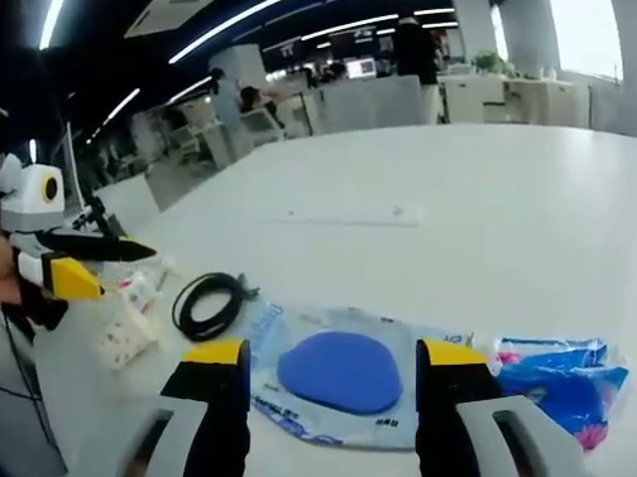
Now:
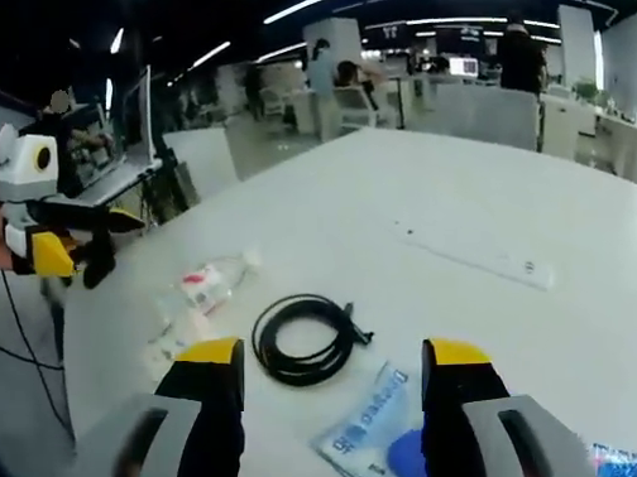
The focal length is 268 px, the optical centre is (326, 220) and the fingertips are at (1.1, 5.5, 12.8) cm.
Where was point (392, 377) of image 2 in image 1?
[269, 311]
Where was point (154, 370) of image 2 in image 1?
[104, 353]
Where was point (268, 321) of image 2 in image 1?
[184, 302]
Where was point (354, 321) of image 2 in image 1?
[245, 284]
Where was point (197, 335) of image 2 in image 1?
[138, 329]
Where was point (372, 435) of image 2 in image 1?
[262, 359]
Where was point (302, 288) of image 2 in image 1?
[205, 271]
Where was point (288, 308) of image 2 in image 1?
[196, 288]
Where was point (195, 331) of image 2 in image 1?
[135, 326]
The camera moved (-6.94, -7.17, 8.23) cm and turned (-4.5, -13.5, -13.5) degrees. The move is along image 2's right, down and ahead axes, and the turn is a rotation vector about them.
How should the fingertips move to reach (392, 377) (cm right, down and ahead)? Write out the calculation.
Match in image 1: (269, 311)
Lens distortion: too large to triangulate
Depth by eye ≈ 19.2 cm
Right of the camera ≈ 5.5 cm
Down from the camera ≈ 13.2 cm
Offset = (right, down, depth) - fingertips = (5.5, 13.2, 19.2) - (1.1, 5.5, 12.8) = (4.4, 7.7, 6.4) cm
If I closed now, would that point be between the fingertips? no
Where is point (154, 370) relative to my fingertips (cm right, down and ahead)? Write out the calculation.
Match in image 1: (104, 353)
Lens distortion: too large to triangulate
Depth by eye ≈ 20.6 cm
Right of the camera ≈ -18.1 cm
Down from the camera ≈ 15.8 cm
Offset = (right, down, depth) - fingertips = (-18.1, 15.8, 20.6) - (1.1, 5.5, 12.8) = (-19.2, 10.3, 7.8) cm
If I closed now, would that point be between the fingertips? no
